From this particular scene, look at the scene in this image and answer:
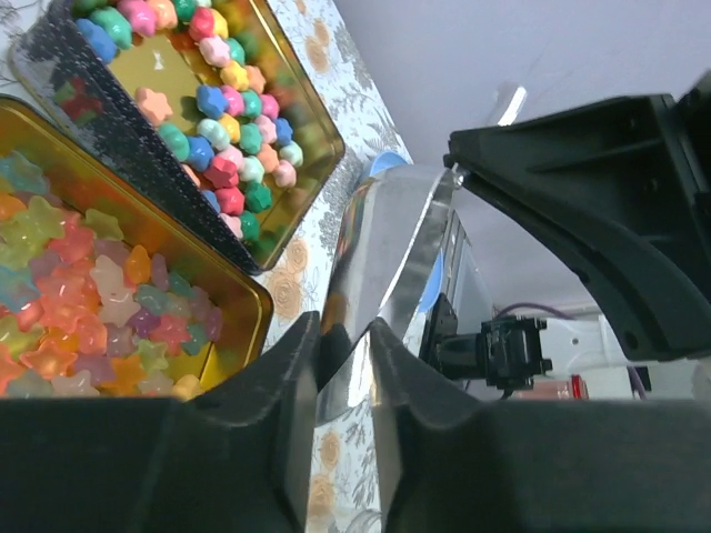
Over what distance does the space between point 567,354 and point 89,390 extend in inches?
18.30

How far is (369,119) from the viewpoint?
56.2 cm

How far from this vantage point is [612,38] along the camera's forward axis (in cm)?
52.4

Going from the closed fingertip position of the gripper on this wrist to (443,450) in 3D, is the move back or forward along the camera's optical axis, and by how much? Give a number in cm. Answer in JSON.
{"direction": "back", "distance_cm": 11.1}

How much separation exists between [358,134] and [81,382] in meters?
0.412

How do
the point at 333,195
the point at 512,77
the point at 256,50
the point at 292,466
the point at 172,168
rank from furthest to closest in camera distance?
the point at 512,77, the point at 333,195, the point at 256,50, the point at 172,168, the point at 292,466

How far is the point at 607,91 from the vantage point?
564 mm

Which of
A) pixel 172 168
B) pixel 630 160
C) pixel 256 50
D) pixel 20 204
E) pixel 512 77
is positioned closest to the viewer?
pixel 630 160

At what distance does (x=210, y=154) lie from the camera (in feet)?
0.969

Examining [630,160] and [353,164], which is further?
[353,164]

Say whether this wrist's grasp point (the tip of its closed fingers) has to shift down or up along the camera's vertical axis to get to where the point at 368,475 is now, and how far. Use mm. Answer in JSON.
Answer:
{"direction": "down", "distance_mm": 179}

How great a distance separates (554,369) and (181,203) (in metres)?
0.436

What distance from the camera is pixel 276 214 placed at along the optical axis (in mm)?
342

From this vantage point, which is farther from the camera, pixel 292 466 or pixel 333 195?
pixel 333 195

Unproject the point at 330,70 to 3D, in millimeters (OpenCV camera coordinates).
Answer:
(-19, -229, 497)

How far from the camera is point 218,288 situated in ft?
0.879

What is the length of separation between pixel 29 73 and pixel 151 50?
0.297 ft

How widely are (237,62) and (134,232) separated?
177 mm

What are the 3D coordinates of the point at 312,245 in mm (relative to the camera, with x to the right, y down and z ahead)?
(-32, -23, 408)

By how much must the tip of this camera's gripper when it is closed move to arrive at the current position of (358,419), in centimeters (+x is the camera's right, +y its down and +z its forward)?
(1.2, 12.5, 27.0)

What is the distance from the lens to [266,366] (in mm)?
95

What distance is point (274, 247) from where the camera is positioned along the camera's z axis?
287mm

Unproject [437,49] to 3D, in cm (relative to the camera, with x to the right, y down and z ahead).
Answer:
(12.2, -29.8, 58.4)

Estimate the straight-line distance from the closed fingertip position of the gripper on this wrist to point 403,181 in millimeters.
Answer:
57

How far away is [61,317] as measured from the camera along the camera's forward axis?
0.669 feet

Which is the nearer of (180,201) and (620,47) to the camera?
(180,201)

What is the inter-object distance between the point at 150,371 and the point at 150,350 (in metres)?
0.012
